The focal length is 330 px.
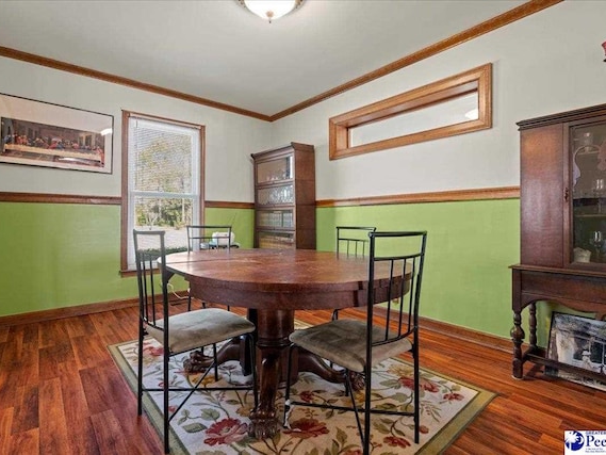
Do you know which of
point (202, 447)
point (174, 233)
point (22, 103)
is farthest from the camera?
point (174, 233)

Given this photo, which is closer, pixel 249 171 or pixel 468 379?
pixel 468 379

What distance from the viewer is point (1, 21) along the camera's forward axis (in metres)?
2.51

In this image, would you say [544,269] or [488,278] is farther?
[488,278]

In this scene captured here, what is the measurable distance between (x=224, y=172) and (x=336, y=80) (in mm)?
1825

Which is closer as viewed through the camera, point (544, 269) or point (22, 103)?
point (544, 269)

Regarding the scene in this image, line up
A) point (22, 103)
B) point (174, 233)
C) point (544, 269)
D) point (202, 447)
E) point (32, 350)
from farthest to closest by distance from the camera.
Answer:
point (174, 233) > point (22, 103) > point (32, 350) > point (544, 269) > point (202, 447)

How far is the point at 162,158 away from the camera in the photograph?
12.8ft

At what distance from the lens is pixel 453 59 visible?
2841 mm

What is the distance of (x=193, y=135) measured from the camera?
415 centimetres

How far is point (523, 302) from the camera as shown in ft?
6.90

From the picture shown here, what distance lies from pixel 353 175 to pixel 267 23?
1693 mm

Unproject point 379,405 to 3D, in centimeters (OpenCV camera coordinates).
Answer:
(40, 94, 176)

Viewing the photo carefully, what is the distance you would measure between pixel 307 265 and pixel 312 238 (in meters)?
2.31

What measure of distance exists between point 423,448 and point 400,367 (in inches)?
31.8

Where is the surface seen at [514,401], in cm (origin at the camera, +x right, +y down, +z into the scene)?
(113, 93, 181)

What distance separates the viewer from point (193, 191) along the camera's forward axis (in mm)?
4142

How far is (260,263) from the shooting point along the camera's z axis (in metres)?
1.88

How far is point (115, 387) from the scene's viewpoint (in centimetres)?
191

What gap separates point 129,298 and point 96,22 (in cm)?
264

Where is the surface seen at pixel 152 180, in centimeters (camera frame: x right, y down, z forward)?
(-176, -55, 383)

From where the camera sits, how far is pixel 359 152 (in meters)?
3.58

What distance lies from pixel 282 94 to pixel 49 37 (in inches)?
89.3
